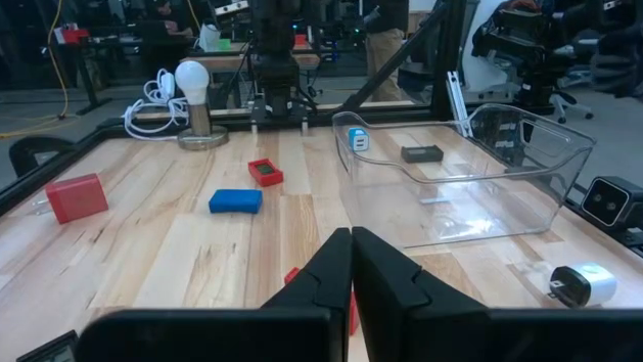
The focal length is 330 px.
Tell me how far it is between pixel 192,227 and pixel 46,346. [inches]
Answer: 7.0 in.
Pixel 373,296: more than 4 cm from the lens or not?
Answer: Yes.
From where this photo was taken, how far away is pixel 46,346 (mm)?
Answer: 240 mm.
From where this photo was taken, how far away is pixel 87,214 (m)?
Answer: 0.425 m.
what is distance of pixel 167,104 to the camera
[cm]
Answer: 72.0 cm.
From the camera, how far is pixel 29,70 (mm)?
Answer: 4488 mm.
